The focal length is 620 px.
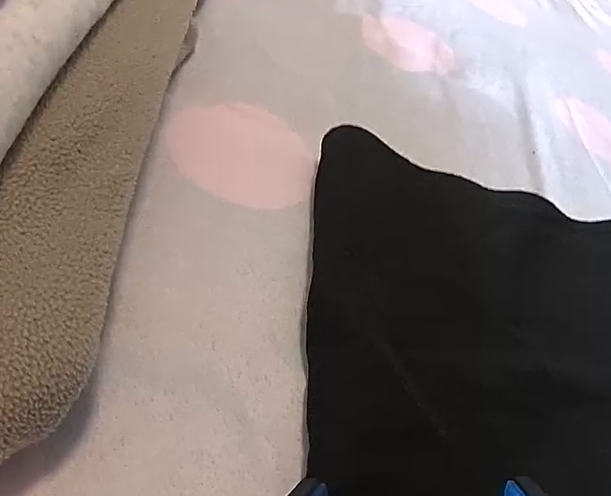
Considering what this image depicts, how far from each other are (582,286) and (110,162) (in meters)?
0.219

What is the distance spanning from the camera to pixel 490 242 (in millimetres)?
273

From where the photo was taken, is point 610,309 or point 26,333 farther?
point 610,309

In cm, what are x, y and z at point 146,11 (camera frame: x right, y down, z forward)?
(-6.9, -10.0, 24.3)

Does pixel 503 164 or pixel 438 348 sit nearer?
pixel 438 348

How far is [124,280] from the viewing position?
217 mm

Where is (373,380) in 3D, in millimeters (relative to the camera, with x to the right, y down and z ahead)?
(23, 45, 206)

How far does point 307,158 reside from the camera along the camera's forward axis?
0.293 m

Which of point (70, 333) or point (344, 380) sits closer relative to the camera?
point (70, 333)

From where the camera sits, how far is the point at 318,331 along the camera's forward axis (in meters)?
0.217

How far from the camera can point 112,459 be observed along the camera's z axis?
174mm

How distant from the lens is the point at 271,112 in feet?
1.010

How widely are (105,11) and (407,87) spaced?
0.665ft

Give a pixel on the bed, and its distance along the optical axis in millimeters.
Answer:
(500, 41), 479 millimeters

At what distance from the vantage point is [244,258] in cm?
24.1

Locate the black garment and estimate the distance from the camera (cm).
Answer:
[500, 331], 24.1 cm

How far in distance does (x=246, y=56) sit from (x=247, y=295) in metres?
0.165

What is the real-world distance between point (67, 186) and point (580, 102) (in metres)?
0.410

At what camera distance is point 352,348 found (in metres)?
0.212
